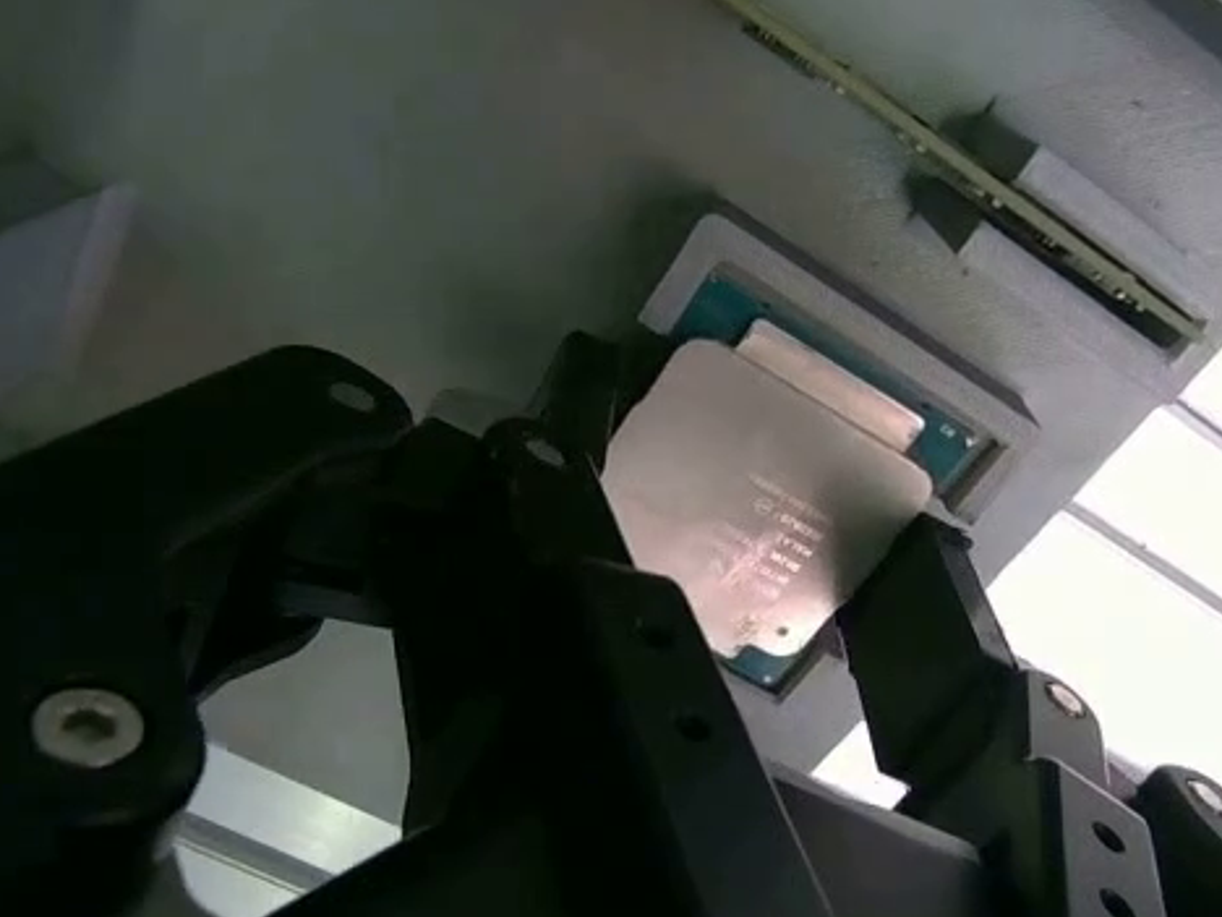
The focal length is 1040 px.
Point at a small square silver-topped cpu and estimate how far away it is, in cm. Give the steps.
Pixel: (748, 495)
Opposite edges: (638, 406), (855, 586)
Size in the image = sqrt((855 - 638)^2 + (586 - 406)^2) = 282 px
Actual size ≈ 4.3 cm
Distance = focal length * actual size / size in the image = 1040 * 4.3 / 282 = 15.9 cm
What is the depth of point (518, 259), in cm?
14.5
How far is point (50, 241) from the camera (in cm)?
13.2
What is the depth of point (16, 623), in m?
0.065
